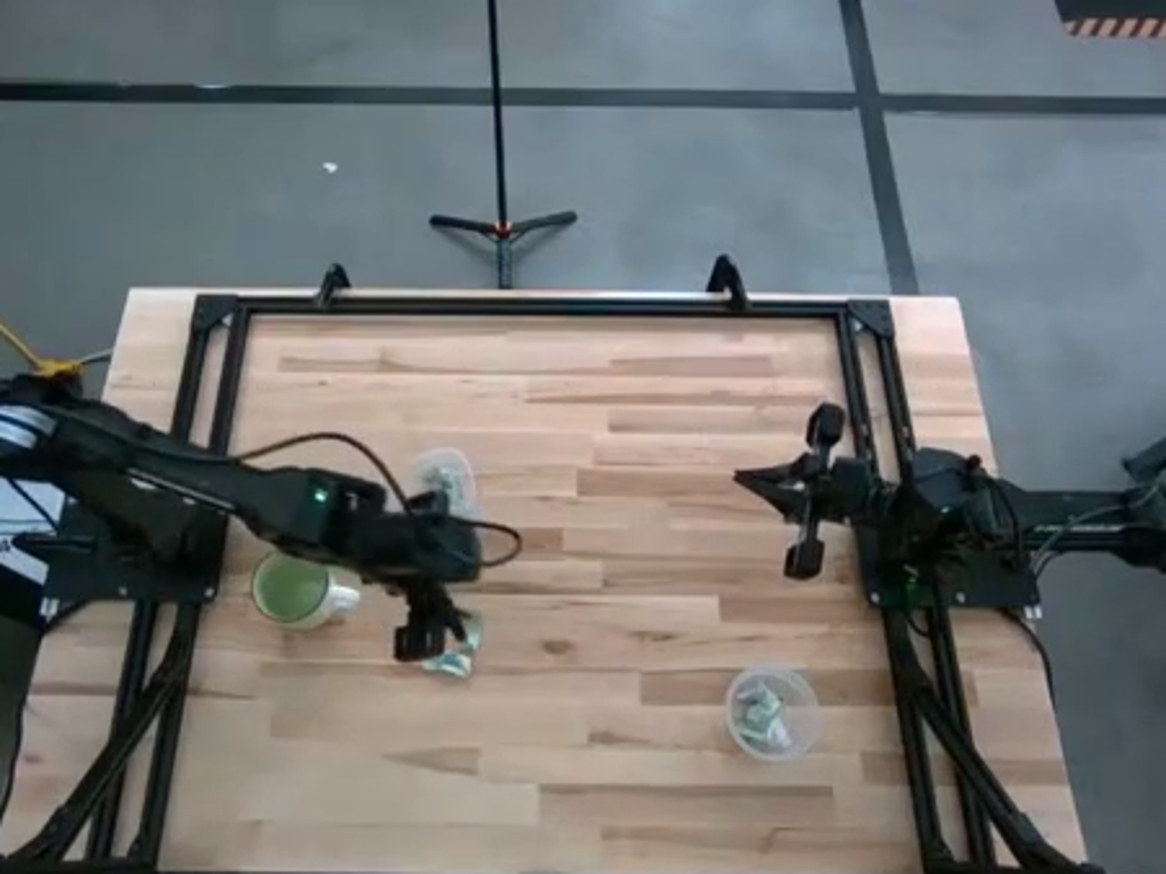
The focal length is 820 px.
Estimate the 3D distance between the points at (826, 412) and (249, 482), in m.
0.59
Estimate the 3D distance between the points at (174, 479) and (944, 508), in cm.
70.4
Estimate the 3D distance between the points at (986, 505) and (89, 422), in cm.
85.3
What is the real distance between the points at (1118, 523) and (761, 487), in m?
0.36
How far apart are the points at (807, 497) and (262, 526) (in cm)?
55.8
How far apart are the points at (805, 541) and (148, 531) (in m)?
0.70
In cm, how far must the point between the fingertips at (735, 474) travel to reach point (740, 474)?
0.8
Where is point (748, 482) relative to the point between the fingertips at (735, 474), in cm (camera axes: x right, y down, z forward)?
1.1, 0.8, -1.1
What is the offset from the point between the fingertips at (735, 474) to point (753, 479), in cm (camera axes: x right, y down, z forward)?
1.7, 0.5, -1.2
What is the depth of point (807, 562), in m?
0.85
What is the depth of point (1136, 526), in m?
0.85
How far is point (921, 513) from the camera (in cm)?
81.4
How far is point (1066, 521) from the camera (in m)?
0.85
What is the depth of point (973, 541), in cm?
83.4
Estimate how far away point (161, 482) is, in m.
0.69
